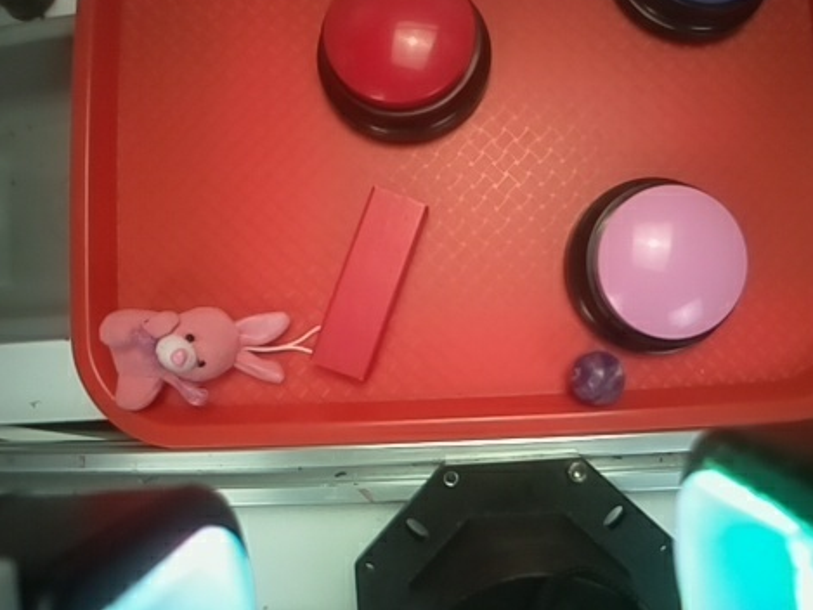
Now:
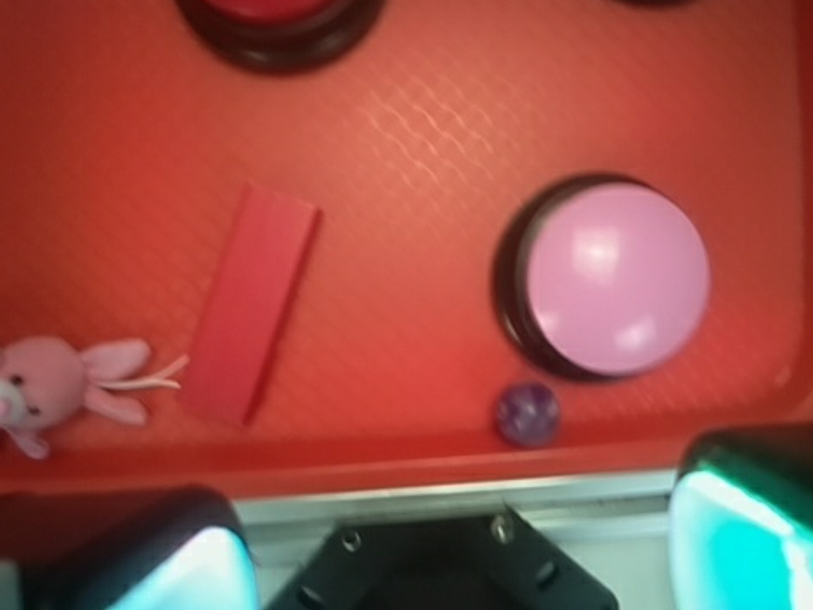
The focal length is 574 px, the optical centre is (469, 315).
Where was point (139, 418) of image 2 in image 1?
[278, 377]
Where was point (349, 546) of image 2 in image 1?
[449, 484]
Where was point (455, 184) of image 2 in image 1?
[534, 190]
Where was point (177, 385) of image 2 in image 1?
[309, 351]
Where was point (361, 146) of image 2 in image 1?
[459, 160]
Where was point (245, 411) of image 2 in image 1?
[365, 370]
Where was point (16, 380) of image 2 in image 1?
[190, 337]
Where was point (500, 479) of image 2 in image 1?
[573, 434]
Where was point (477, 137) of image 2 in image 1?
[553, 153]
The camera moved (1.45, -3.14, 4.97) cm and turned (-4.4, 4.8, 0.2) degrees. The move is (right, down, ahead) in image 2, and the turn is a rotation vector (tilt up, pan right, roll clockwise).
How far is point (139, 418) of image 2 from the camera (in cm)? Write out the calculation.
In image 1: (278, 377)
Lens distortion: too large to triangulate
Depth by eye ≈ 22.3 cm
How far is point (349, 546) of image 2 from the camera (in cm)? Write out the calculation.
In image 1: (449, 484)
Lens distortion: small
Without the rotation = (449, 484) rotated by (4.4, -4.8, -0.2) degrees = (402, 438)
Shift in y = 438 - 546 = -108 px
Pixels from centre = 438 - 315 = 123 px
Depth = (focal length × move down - pixels from centre × move ahead) / shift = (574 × (-3.14) - 123 × 4.97) / (-108) = (-1802.36 - 611.31) / (-108) = -2413.67 / (-108) = 22.3 cm
